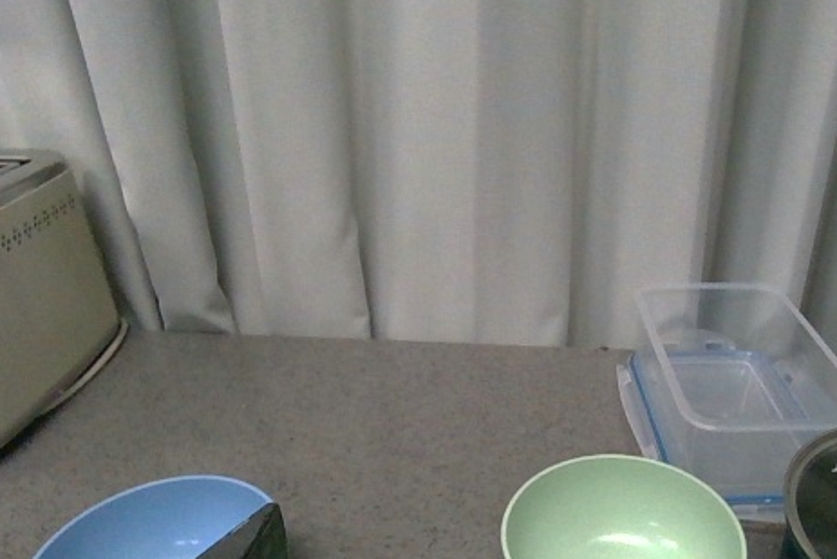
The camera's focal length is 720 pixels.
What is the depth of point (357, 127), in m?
0.601
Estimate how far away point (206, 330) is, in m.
0.704
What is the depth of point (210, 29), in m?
0.566
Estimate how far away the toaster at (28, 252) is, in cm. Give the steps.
Real span ~ 22.2 cm
Edge pixels: (28, 152), (28, 424)
Span in pixels = 424 - 152 = 272 px
Distance = focal length * real span / span in pixels = 720 * 22.2 / 272 = 58.8 cm
